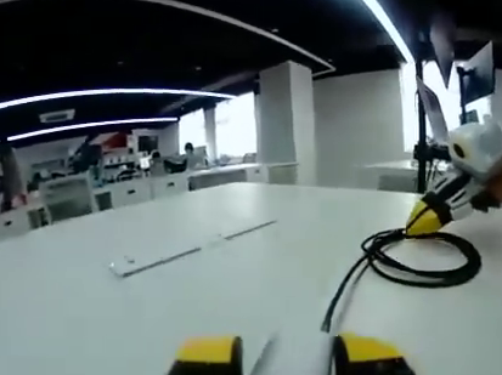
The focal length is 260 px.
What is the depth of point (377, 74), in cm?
422.9
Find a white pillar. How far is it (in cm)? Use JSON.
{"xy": [286, 101], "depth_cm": 419.7}
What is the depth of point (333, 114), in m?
4.99
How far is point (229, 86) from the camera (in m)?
5.22
